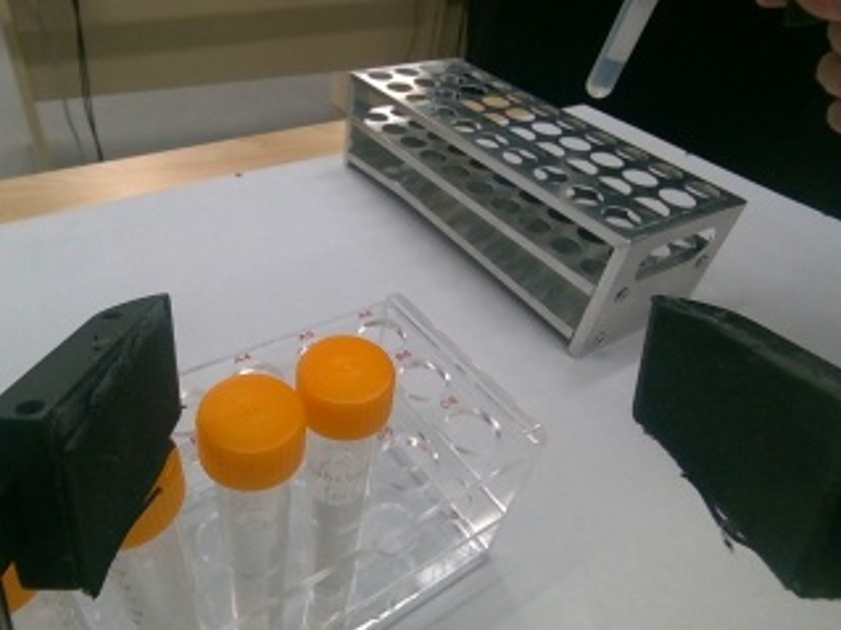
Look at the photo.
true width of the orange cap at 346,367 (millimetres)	19
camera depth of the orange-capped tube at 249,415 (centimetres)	10.6
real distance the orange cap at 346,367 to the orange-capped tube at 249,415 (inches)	0.9
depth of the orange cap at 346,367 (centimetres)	11.7
